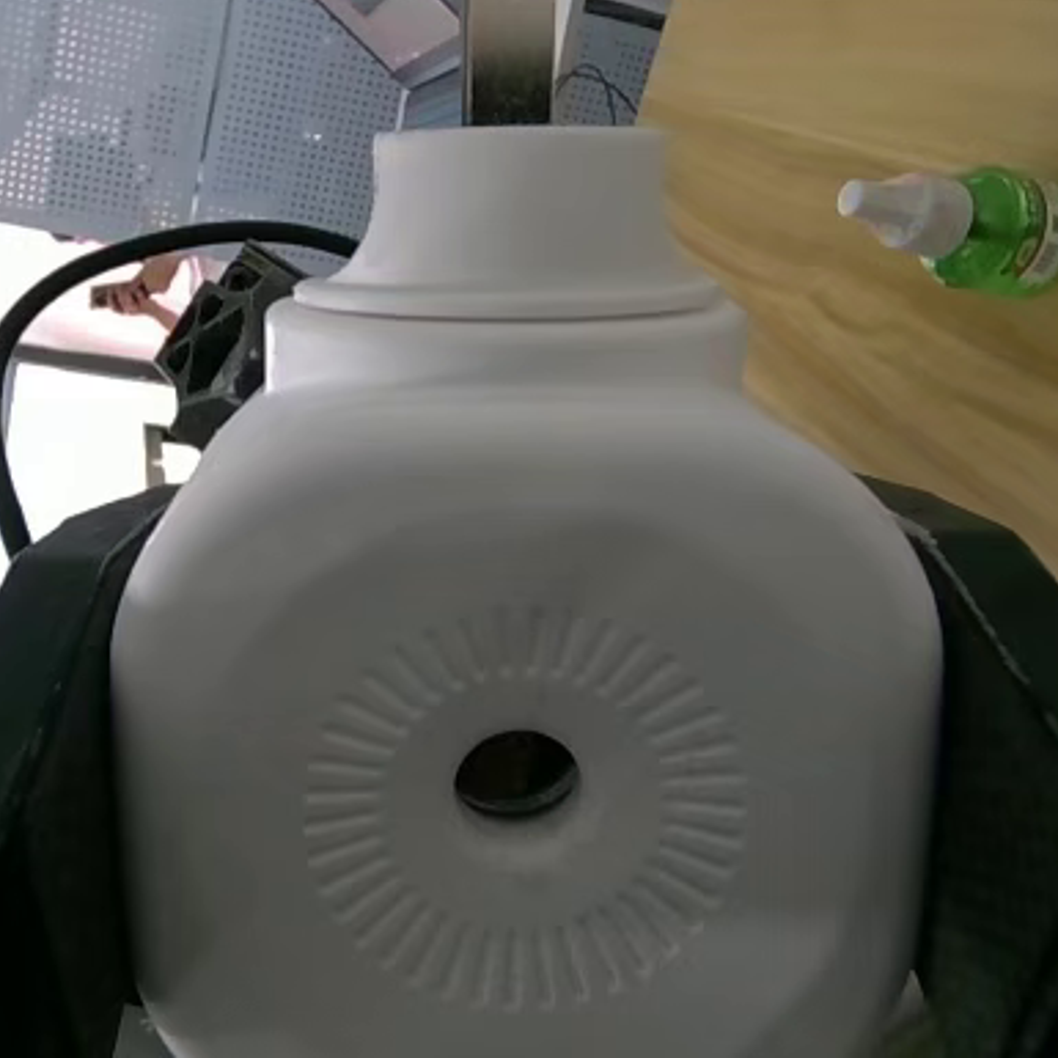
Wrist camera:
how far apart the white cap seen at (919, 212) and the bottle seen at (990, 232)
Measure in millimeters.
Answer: 28
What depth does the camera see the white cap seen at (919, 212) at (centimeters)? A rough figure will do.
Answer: 36
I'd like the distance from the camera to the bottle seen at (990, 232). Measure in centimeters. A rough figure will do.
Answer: 37
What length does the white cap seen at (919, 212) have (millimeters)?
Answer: 41
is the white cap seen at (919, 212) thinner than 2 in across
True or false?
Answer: true
